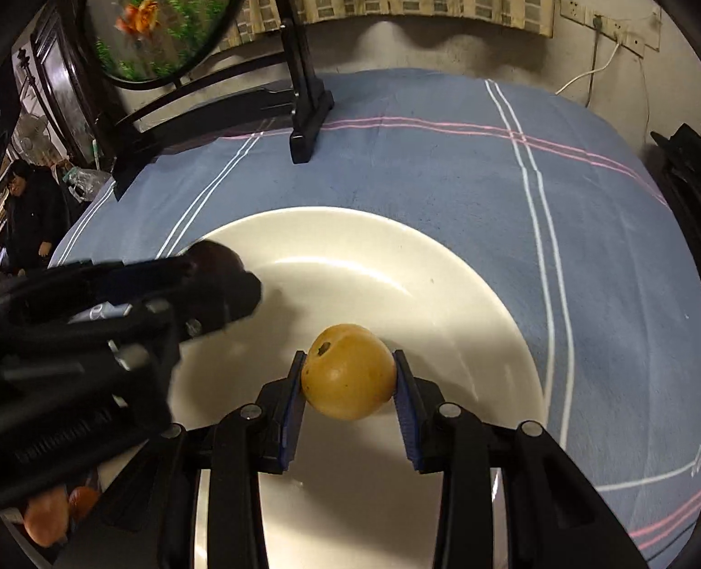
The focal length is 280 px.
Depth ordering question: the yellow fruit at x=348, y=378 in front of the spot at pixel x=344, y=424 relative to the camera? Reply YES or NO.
YES.
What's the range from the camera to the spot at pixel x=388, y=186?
209 millimetres.
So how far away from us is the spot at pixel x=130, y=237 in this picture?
247 millimetres.
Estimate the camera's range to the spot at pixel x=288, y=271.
170 millimetres.
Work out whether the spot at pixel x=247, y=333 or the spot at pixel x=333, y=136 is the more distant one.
The spot at pixel x=333, y=136.
